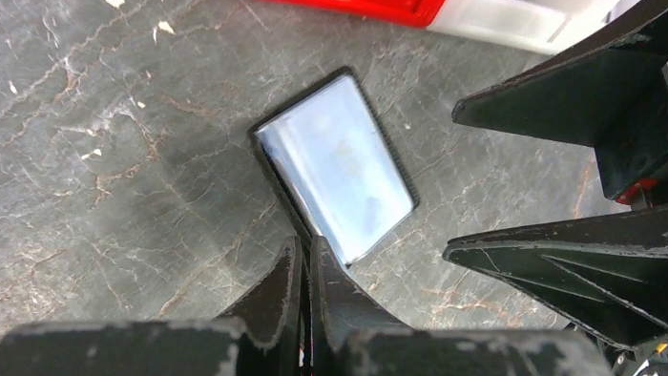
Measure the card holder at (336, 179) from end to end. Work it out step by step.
Real size ≈ 9.7 cm
Edges: (301, 101), (383, 235)
Apparent size = sqrt((383 - 301)^2 + (235 - 101)^2) = 157 px
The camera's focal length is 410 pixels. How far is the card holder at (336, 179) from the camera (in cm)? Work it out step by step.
Distance = focal length * real size / apparent size = 410 * 9.7 / 157 = 25.3 cm
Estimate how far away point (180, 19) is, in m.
0.213
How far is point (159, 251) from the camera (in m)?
0.212
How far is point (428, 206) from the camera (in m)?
0.287
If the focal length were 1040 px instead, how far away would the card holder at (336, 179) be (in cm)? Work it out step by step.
Distance = focal length * real size / apparent size = 1040 * 9.7 / 157 = 64.3 cm
